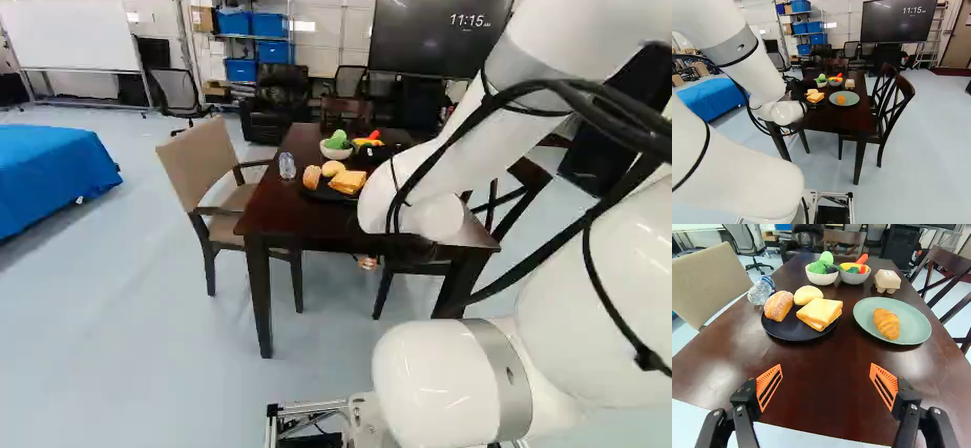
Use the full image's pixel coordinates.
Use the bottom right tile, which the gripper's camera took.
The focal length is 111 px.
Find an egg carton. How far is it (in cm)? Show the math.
Location: (888, 281)
Opposite edges: (874, 280), (900, 283)
Span in the image = √((900 − 874)² + (283 − 280)²) = 26 px
Physical span ≈ 11.7 cm
Depth = focal length × physical span ÷ span in the image = 111 × 11.7 ÷ 26 = 49.9 cm
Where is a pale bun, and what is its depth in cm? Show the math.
Location: (808, 294)
Opposite edges: (793, 299), (819, 289)
Span in the image = √((819 − 793)² + (299 − 289)²) = 28 px
Physical span ≈ 10.2 cm
Depth = focal length × physical span ÷ span in the image = 111 × 10.2 ÷ 28 = 40.4 cm
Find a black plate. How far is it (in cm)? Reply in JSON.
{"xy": [790, 335], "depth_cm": 32.3}
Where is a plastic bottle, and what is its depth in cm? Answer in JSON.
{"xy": [760, 291], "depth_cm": 39.1}
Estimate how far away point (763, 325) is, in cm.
33.5
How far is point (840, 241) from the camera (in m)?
0.942
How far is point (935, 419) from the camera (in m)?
0.090
